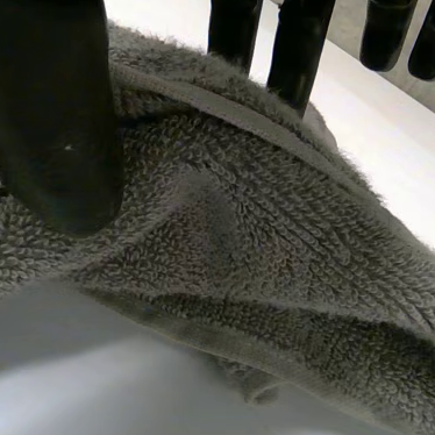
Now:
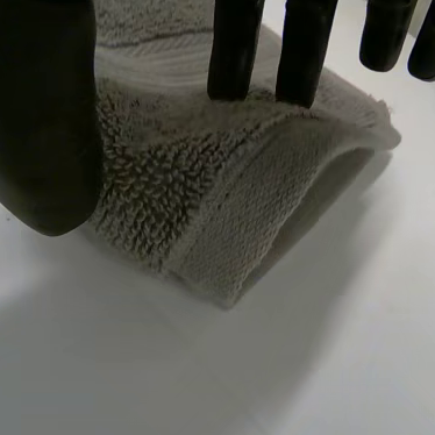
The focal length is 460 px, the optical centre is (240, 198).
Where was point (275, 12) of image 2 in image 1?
out of view
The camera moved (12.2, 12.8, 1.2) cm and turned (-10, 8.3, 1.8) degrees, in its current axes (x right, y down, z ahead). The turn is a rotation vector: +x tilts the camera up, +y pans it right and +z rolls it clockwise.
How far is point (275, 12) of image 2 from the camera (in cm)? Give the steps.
Same point in image 1: out of view, so can't triangulate
Depth ≈ 45.3 cm
